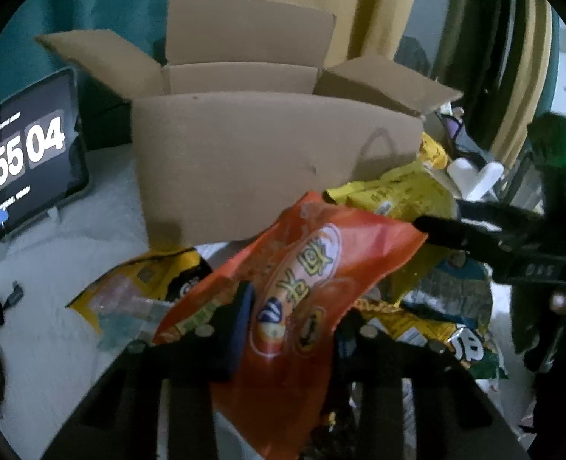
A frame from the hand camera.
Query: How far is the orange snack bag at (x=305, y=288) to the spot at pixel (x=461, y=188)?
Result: 40.9 cm
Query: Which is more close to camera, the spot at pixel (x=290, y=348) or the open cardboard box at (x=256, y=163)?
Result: the spot at pixel (x=290, y=348)
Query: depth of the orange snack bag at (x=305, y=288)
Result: 10.4 cm
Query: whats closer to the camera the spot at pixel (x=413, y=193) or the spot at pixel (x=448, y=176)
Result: the spot at pixel (x=413, y=193)
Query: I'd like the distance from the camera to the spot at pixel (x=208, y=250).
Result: 17.4 cm
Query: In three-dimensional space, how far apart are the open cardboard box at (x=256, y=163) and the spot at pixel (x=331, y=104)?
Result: 6.8 cm
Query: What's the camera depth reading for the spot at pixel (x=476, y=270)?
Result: 16.5 cm
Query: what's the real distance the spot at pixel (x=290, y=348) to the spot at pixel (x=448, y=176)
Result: 49.0 cm
